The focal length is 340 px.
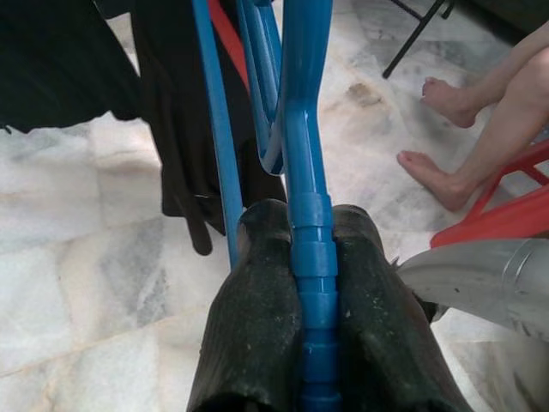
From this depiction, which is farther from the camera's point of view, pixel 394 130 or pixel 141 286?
pixel 394 130

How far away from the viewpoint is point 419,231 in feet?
3.079

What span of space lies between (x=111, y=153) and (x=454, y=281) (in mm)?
832

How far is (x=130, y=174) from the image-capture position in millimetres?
875

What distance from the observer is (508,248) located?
1.060ft

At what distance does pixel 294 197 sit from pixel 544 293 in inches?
12.28

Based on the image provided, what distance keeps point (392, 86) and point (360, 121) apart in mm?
190

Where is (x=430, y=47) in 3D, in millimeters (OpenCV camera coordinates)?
(551, -560, 1197)

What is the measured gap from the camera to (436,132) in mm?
1068

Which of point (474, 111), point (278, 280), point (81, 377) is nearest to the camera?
point (278, 280)

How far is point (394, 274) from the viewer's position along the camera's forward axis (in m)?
0.066

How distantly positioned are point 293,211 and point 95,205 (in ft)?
2.887

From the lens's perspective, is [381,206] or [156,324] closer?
[156,324]

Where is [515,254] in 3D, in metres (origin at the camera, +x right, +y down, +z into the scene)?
(0.222, 0.043, 0.313)

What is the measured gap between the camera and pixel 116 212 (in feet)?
2.742

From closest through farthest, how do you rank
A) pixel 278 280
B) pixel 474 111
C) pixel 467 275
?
pixel 278 280
pixel 467 275
pixel 474 111

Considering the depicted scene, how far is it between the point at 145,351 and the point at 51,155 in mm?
538

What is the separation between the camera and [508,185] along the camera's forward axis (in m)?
1.035

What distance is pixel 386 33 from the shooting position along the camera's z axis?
1.184 m

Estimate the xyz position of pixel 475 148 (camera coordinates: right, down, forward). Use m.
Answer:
(0.504, -0.145, 0.850)

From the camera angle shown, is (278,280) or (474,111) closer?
(278,280)

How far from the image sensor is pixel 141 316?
0.762 m

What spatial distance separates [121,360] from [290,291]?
31.52 inches
